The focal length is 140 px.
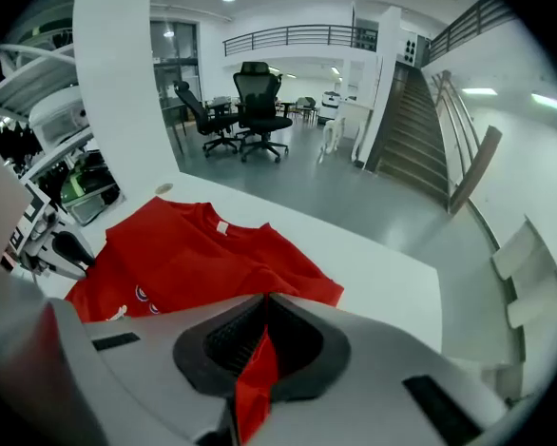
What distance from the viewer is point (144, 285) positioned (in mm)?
154

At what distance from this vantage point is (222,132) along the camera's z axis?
5.797 ft

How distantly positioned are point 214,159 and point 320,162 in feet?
4.575

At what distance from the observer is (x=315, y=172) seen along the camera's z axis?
1.552 m

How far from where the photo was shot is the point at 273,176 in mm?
1441

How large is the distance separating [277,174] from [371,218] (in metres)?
1.001

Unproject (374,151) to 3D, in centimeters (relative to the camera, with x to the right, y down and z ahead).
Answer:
(120.2, -87.2, 149.5)

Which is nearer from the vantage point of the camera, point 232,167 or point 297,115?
point 232,167

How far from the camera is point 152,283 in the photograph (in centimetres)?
15.9

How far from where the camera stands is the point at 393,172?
160.7cm

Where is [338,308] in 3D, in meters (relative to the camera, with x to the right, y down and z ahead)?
(0.083, 0.115, 0.170)

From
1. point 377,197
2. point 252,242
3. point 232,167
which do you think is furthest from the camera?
point 232,167

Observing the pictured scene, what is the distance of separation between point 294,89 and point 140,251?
18.893 feet

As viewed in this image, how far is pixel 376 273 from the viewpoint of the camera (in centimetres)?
20.8

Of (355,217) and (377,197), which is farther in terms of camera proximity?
(377,197)

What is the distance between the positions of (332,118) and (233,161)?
3.903 meters

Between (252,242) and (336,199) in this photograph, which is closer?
(252,242)

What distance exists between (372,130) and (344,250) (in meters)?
1.932

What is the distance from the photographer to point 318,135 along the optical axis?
2737mm

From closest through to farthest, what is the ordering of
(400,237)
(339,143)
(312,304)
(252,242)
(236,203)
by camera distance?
(312,304)
(252,242)
(236,203)
(400,237)
(339,143)

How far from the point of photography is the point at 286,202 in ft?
3.917

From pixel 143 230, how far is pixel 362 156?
2.149 m

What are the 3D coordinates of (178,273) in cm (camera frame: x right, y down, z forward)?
(-14.9, 7.6, 17.9)
